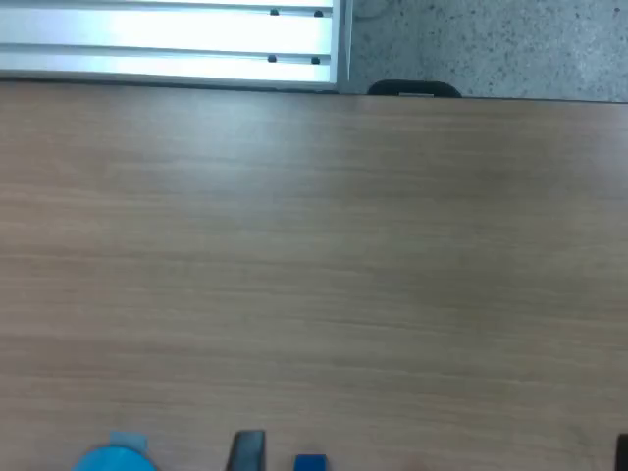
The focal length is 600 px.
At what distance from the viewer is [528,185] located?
1.524 feet

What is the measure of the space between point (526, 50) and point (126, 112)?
0.917 metres

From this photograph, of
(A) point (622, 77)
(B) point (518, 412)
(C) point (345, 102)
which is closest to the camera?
(C) point (345, 102)

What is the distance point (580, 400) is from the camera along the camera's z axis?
49.0 centimetres

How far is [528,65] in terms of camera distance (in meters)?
1.161

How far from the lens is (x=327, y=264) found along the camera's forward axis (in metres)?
0.485

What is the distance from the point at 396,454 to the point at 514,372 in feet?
0.393

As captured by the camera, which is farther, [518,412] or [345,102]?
[518,412]

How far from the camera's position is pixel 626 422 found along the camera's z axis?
0.490 m

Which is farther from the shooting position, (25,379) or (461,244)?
(25,379)

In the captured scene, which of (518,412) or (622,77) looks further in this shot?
(622,77)

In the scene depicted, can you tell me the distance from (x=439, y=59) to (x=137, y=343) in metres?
0.889

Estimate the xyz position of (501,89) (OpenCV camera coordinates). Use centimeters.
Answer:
(36.6, -28.6, 117.1)

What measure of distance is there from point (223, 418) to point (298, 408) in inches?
2.57

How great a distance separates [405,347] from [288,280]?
111 mm

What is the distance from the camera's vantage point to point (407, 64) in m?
1.181

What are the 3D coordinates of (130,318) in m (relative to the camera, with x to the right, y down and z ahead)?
(-0.152, 0.068, 0.503)

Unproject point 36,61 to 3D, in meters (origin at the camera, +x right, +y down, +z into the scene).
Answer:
(-0.197, -0.126, 0.433)

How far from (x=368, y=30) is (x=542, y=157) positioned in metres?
0.798

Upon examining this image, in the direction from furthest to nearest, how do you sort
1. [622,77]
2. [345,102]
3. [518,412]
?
[622,77] → [518,412] → [345,102]

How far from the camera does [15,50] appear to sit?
43.3cm

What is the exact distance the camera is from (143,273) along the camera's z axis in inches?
19.55

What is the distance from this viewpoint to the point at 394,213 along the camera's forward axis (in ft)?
1.558
